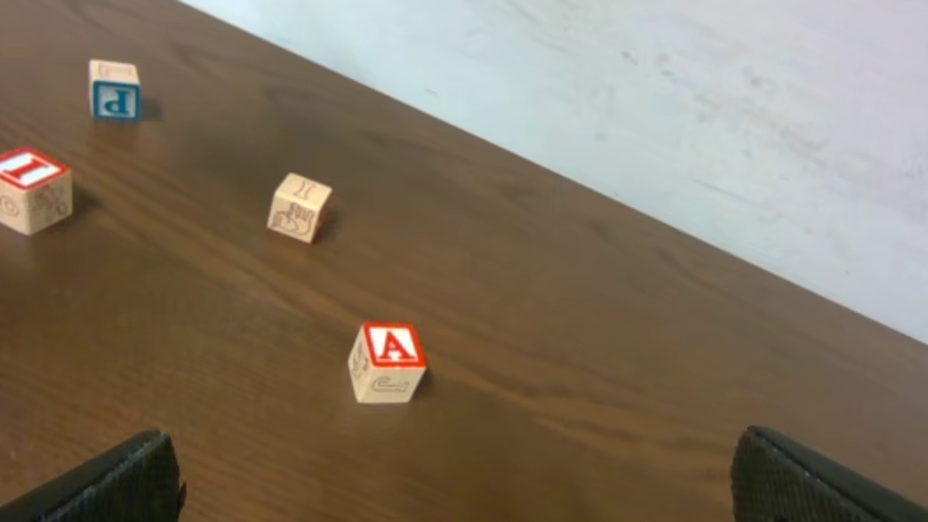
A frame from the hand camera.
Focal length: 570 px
gripper advance to level with the block seen at (x=23, y=180) (cm)	20.5
hand lateral shift for the block seen at (x=23, y=180) (cm)	left by 21.6
